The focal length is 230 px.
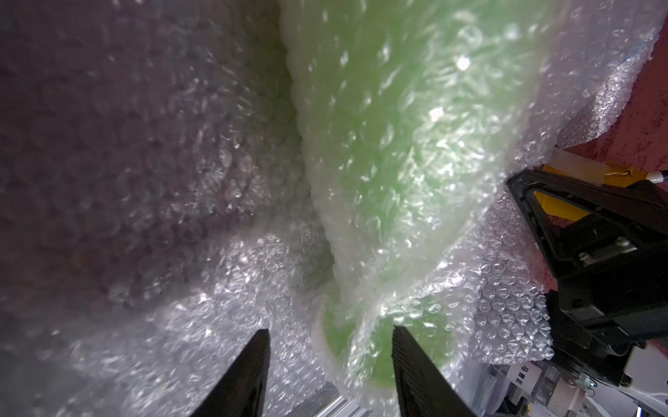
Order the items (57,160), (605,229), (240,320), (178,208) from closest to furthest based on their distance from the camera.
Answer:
(57,160) → (178,208) → (240,320) → (605,229)

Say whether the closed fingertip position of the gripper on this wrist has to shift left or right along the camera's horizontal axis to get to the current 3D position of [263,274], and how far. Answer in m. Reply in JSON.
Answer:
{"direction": "left", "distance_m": 0.038}

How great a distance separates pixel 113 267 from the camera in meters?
0.09

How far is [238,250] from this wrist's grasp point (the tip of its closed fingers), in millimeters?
61

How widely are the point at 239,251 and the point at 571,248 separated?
0.747 ft

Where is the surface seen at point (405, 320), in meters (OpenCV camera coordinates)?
(0.039, 0.056, 0.123)

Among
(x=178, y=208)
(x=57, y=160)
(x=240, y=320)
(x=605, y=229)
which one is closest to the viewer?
(x=57, y=160)

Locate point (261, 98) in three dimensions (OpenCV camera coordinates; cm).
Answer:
(-3.1, -4.5, 10.5)

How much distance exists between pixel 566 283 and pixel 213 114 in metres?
0.25

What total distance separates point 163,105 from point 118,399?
0.12 m

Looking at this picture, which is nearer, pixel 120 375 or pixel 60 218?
pixel 60 218

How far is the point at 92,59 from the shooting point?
0.07 meters

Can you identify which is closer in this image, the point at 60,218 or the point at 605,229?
the point at 60,218

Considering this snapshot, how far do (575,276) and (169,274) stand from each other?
253 millimetres

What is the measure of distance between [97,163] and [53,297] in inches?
1.89

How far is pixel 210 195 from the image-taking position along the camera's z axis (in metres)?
0.10

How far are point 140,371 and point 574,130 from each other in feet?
1.55

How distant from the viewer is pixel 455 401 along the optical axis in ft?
0.20

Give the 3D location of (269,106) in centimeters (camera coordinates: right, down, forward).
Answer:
(-2.8, -4.3, 10.8)

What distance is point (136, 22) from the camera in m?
0.08

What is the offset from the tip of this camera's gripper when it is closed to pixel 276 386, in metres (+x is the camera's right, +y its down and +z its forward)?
(-0.039, 0.067, 0.068)

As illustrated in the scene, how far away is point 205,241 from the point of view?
0.354 feet

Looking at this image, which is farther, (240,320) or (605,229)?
(605,229)

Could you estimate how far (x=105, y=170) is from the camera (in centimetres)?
8.2

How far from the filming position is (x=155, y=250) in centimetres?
9.7

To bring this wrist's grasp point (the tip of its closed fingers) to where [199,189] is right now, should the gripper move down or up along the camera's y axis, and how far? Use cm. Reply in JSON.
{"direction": "up", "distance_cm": 5.7}

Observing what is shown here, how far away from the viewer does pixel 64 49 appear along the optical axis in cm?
6.9
